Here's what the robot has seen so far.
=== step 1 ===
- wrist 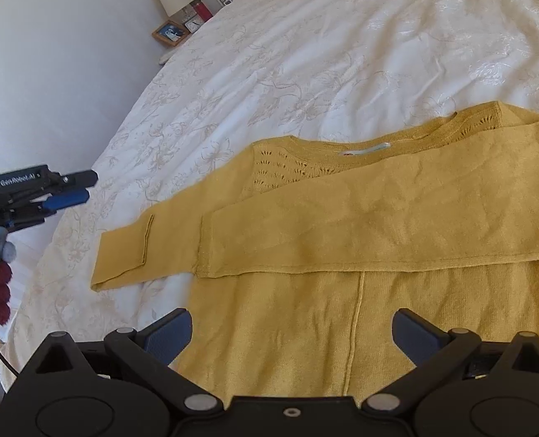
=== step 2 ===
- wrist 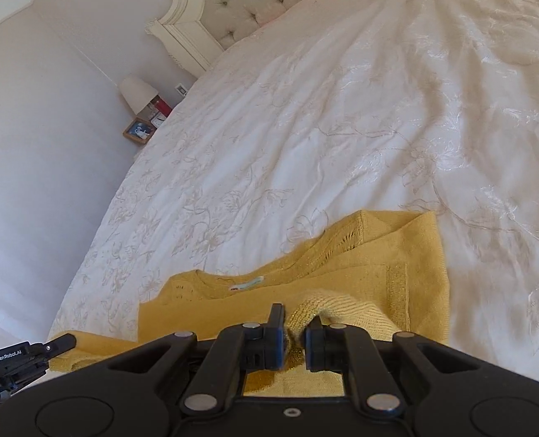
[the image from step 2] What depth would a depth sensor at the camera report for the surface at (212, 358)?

7.6cm

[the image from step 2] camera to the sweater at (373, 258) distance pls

25.6cm

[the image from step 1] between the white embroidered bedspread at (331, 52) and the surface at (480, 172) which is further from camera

the white embroidered bedspread at (331, 52)

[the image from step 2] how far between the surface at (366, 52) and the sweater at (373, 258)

50.0cm

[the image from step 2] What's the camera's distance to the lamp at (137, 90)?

170.7cm

